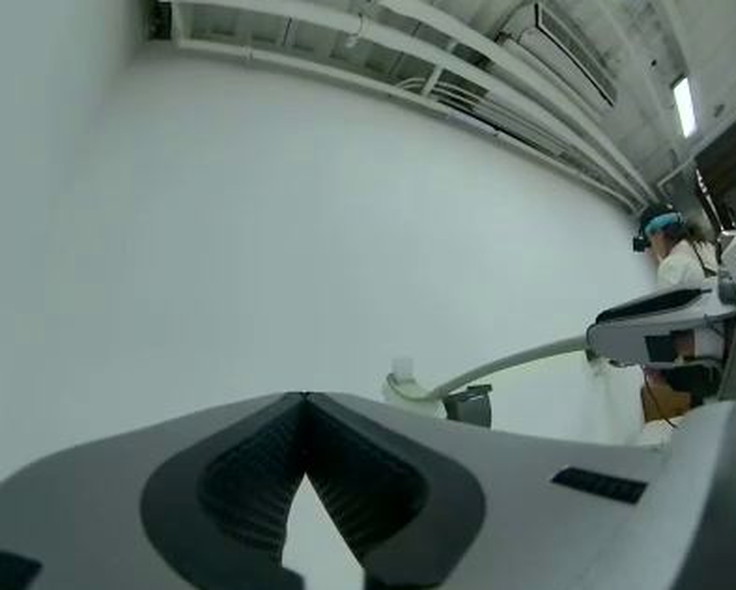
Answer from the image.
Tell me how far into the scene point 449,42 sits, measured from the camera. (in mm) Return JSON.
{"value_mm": 1096}

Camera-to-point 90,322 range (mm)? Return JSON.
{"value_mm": 446}

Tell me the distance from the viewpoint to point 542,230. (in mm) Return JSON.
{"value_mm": 1513}

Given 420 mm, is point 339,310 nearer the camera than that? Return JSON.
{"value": false}

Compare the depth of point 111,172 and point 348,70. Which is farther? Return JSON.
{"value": "point 348,70"}

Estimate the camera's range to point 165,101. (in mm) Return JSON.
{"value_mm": 695}

